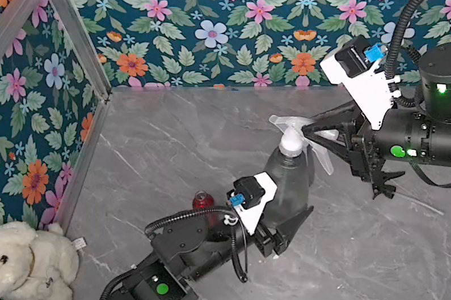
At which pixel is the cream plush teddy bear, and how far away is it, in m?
(17, 267), 0.735 m
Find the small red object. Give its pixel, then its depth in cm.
(202, 201), 87.1 cm
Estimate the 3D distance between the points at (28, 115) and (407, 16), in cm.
88.6
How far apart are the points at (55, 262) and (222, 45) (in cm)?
65.9
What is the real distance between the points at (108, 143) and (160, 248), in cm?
67.4
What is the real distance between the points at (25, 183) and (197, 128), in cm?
42.1
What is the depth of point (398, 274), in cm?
88.7
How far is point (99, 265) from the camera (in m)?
0.903
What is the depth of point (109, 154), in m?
1.095
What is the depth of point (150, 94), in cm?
123.0
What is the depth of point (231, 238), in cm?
59.3
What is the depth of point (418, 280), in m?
0.879
